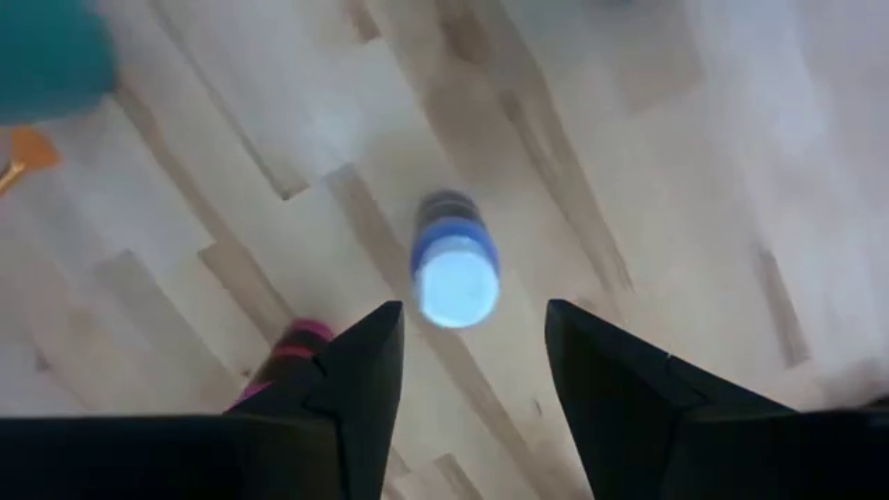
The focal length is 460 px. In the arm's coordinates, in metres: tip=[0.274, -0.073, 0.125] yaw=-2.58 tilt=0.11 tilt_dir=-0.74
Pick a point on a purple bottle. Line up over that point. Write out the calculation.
Purple bottle: pixel (454, 264)
Where the gripper would land: (478, 275)
Offset right in the image ≈ -0.007 m
Offset up in the image ≈ 0.003 m
Image right, in the arm's axes = (cos(yaw), sin(yaw)) = (cos(-2.58), sin(-2.58)) = (-0.846, -0.533)
Image up, in the arm's axes = (-sin(yaw), cos(yaw)) = (0.533, -0.846)
Move = offset right · image right + offset up · image up = -0.007 · (-0.846, -0.533) + 0.003 · (0.533, -0.846) = (0.008, 0.001) m
New position = tip + move = (0.274, -0.073) + (0.008, 0.001) = (0.282, -0.072) m
Distance to move = √(0.008² + 0.001²) = 0.008 m
Lined up already (within 0.02 m)? 0.008 < 0.02, so yes
